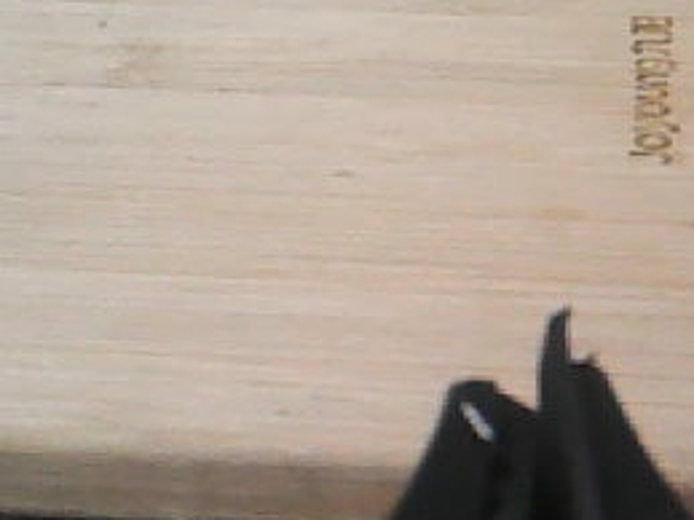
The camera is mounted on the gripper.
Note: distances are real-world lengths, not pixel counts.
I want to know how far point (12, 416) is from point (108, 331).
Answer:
0.9 inches.
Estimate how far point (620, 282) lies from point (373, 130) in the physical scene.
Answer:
2.8 inches.
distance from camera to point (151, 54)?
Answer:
12.5 inches.
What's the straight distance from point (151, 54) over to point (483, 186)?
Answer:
3.9 inches.
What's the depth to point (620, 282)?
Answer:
9.0 inches.
